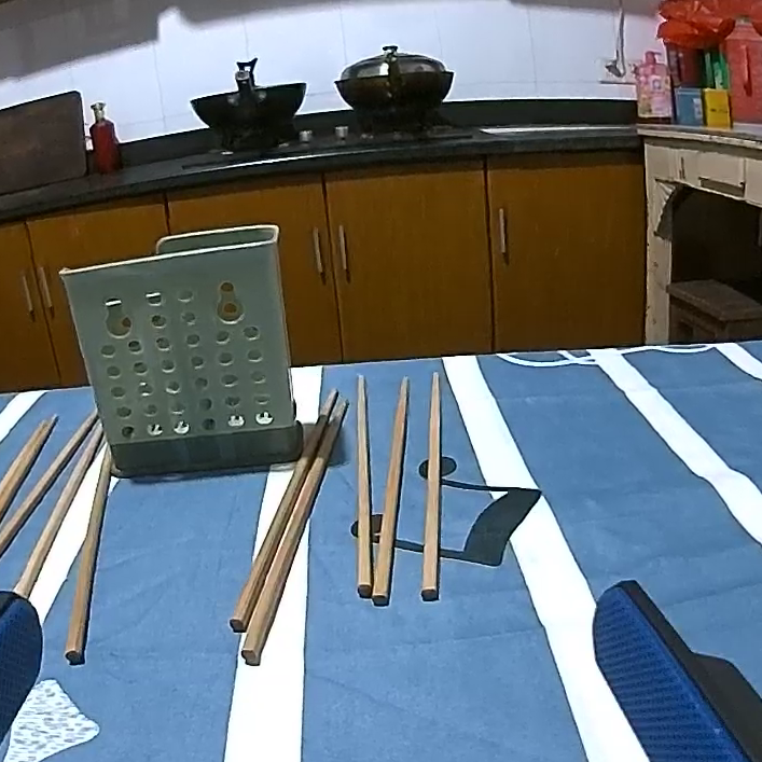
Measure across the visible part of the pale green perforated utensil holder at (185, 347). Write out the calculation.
Actual size ~ 12.9 cm
Edge pixels: (86, 367), (287, 342)
Apparent size = sqrt((287 - 86)**2 + (367 - 342)**2) = 203 px
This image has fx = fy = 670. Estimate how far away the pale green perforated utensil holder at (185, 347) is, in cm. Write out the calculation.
Depth = focal length * actual size / apparent size = 670 * 12.9 / 203 = 42.6 cm
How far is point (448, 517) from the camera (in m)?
0.35
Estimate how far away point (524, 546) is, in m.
0.32
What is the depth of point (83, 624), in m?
0.29
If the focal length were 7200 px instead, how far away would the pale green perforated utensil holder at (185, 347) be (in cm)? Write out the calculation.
Depth = focal length * actual size / apparent size = 7200 * 12.9 / 203 = 457.5 cm
